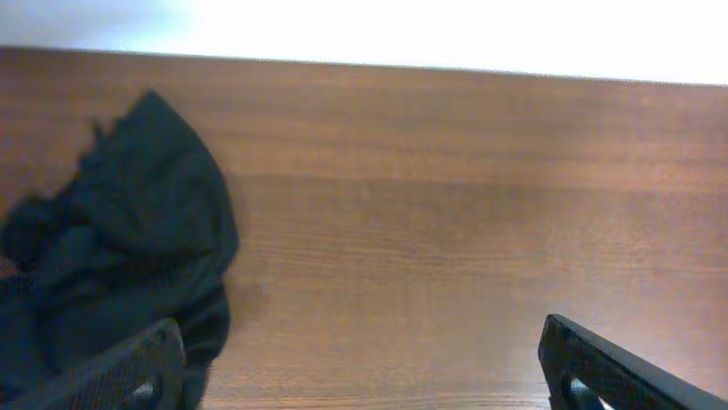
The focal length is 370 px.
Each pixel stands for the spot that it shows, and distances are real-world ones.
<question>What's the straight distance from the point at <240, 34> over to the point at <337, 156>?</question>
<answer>~17.6 cm</answer>
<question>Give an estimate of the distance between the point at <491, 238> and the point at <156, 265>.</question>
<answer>Close to 36.8 cm.</answer>
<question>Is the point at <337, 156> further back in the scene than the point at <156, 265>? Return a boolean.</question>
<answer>true</answer>
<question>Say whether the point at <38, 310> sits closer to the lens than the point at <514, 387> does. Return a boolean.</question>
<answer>true</answer>
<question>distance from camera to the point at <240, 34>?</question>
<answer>Around 41.8 cm.</answer>
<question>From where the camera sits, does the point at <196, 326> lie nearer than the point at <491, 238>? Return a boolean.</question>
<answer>true</answer>
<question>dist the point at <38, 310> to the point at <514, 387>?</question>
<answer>I get 46.2 cm.</answer>
